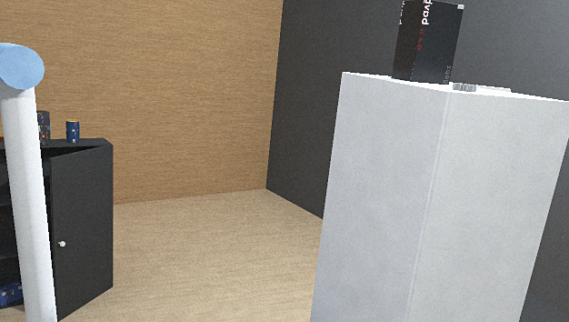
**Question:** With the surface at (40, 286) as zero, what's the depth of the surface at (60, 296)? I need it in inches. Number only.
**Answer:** 65.8

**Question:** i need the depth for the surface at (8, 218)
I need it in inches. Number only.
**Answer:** 99.9

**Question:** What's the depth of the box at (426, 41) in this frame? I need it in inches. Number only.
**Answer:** 28.8

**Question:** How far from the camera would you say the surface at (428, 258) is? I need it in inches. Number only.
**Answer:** 24.4

